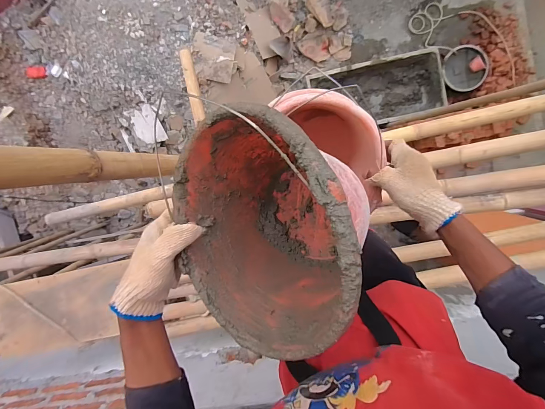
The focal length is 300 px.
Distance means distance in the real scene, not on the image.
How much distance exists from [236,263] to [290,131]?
211 mm

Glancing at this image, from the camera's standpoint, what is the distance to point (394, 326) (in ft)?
1.483

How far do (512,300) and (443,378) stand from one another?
0.162 metres

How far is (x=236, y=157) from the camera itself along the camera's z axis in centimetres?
39.1

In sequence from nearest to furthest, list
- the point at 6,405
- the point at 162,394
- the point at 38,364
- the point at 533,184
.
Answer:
1. the point at 162,394
2. the point at 533,184
3. the point at 6,405
4. the point at 38,364

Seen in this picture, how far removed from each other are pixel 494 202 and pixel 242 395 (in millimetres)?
1205

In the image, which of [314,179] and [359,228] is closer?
[314,179]

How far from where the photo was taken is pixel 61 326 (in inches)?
51.39

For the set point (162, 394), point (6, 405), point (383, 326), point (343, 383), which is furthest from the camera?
point (6, 405)

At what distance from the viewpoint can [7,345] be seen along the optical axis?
1.294m

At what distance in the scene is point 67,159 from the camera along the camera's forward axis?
0.464 metres

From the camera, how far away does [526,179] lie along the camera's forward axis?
1169 mm

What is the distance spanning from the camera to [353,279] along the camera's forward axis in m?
0.247

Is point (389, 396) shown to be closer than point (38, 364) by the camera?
Yes

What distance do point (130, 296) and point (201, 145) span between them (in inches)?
7.51

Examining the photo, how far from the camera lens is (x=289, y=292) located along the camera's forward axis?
393 mm

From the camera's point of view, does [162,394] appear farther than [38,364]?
No

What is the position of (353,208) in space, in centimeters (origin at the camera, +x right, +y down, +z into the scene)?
(8.6, 0.4, 32.3)

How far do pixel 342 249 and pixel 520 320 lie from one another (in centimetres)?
25.1

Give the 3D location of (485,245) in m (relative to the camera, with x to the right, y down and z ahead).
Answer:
(0.256, 0.049, 0.370)

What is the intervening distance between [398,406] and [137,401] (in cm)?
27.9

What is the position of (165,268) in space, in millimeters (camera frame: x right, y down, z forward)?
(-122, 73, 339)

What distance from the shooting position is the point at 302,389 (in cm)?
33.0
